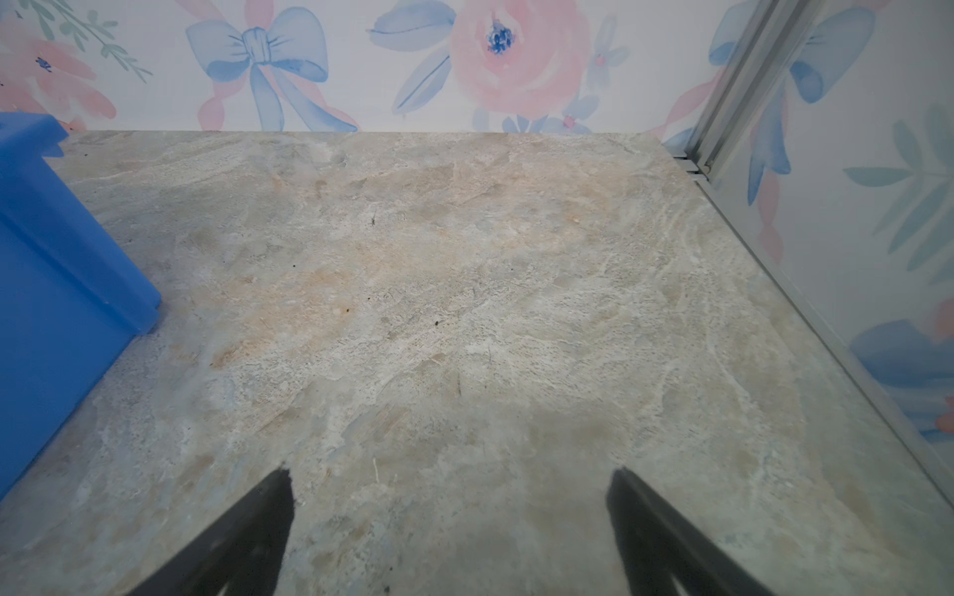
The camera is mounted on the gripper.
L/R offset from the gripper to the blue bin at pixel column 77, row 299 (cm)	20.2 to the left
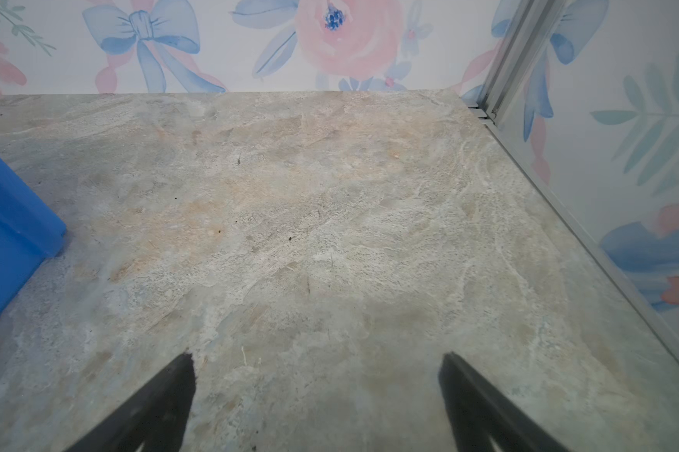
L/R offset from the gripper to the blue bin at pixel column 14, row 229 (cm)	20.8 to the left
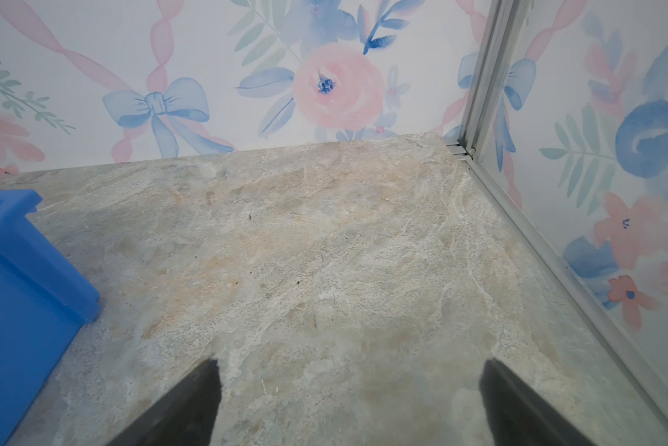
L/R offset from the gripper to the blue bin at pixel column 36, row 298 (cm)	24.1 to the left
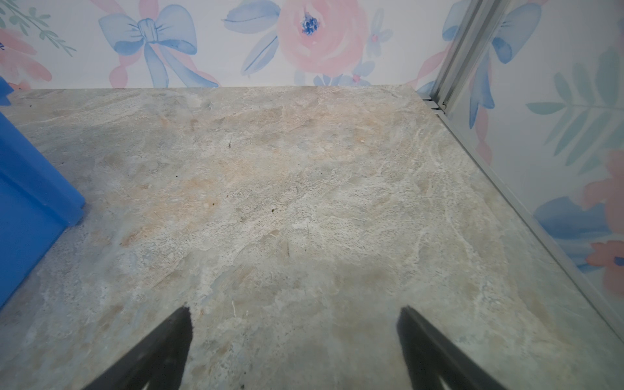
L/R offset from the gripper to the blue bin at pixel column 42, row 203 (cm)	20.9 to the left
